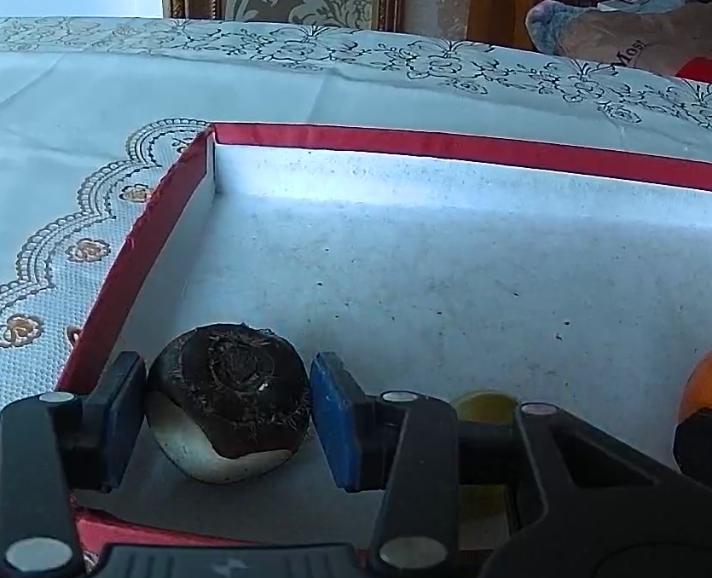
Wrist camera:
- which farther point x=454, y=234 vs point x=557, y=8: point x=557, y=8
- farther of point x=129, y=124 and point x=581, y=212: point x=129, y=124
- camera range to point x=60, y=187: 27.9cm
- depth at point x=65, y=238: 24.8cm
